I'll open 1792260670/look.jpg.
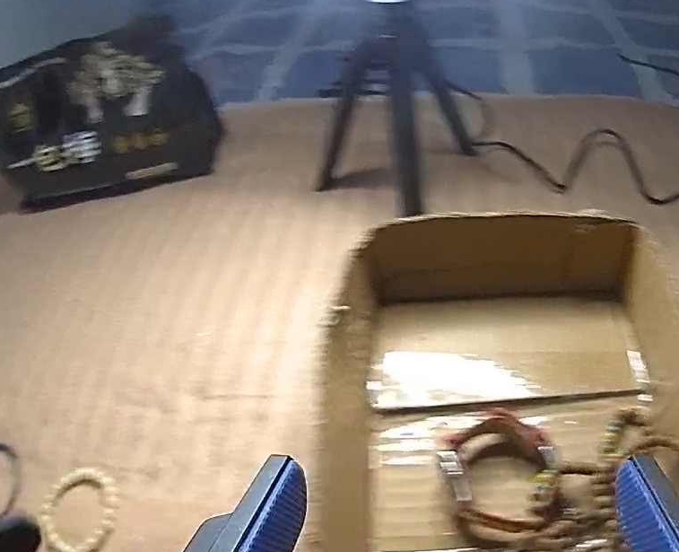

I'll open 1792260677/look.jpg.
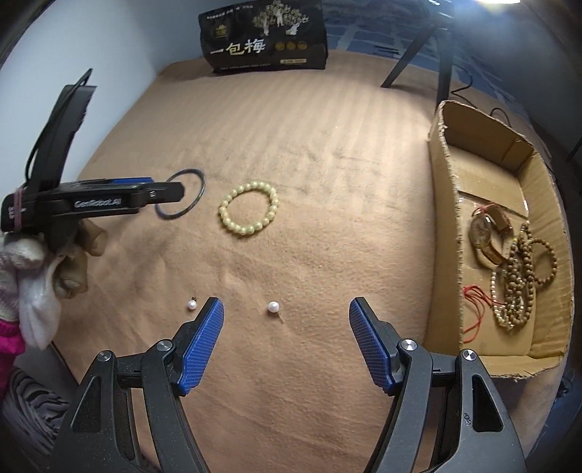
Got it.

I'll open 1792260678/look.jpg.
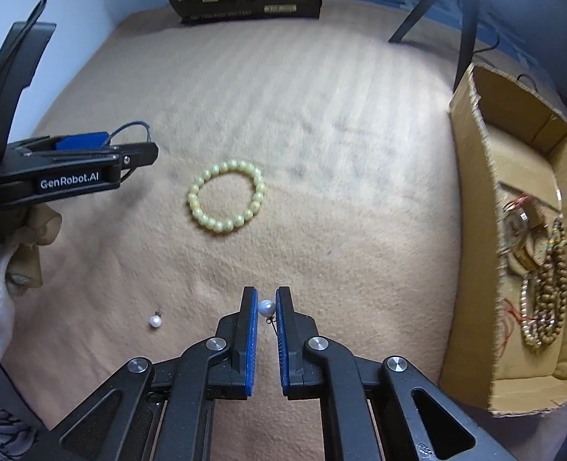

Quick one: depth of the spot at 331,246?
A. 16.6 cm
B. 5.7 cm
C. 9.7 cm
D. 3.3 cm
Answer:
A.
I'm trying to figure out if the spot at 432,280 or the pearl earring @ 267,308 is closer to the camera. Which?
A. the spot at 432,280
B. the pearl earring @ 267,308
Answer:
B.
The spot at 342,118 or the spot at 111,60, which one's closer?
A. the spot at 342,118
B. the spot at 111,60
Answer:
A.
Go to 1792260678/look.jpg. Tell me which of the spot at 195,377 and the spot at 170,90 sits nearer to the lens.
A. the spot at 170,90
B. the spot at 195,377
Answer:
B.
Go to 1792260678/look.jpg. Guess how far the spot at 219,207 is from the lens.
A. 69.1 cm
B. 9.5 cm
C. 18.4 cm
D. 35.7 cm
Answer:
C.
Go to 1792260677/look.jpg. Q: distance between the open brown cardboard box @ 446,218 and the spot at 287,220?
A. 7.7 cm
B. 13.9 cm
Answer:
B.
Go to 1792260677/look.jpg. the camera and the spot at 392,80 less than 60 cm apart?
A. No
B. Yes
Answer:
B.
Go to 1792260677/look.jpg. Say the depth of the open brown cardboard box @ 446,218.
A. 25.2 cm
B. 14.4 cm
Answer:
B.
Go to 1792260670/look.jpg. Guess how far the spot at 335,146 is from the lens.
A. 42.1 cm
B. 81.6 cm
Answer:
A.
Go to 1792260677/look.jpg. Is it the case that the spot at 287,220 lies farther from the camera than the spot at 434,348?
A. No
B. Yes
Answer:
B.
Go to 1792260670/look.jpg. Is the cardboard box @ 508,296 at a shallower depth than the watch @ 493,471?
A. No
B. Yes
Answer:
A.
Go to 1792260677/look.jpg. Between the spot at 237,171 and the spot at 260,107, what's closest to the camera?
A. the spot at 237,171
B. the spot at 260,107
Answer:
A.
